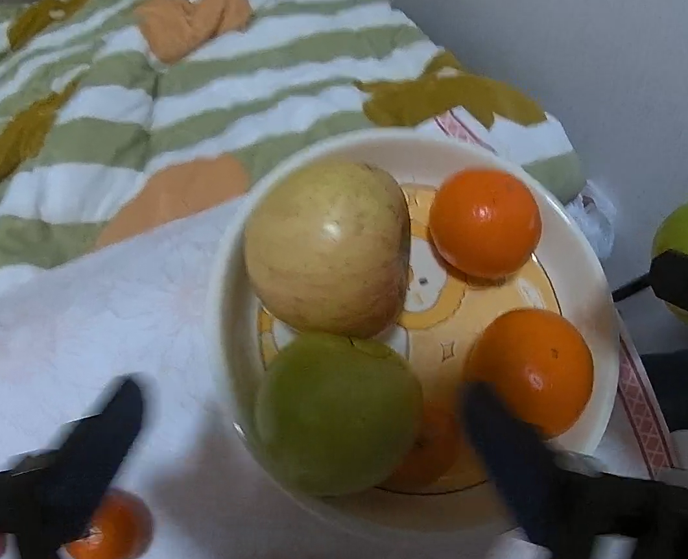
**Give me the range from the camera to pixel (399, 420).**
Pixel (399, 420) has a depth from the camera of 11.6 centimetres.

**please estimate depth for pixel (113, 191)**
In this image, the depth of pixel (113, 191) is roughly 40.4 centimetres.

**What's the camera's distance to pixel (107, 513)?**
Looking through the camera, pixel (107, 513) is about 11.8 centimetres away.

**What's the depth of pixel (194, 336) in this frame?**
The distance between the camera and pixel (194, 336) comes out to 17.8 centimetres.

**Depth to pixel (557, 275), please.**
From where the picture was taken, pixel (557, 275) is about 20.6 centimetres away.

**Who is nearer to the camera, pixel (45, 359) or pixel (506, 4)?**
In the comparison between pixel (45, 359) and pixel (506, 4), the closer to the camera is pixel (45, 359).

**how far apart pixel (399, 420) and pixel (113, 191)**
As the crow flies, pixel (399, 420) to pixel (113, 191) is 43.1 centimetres.

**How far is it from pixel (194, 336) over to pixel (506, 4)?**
Pixel (194, 336) and pixel (506, 4) sit about 78.6 centimetres from each other.

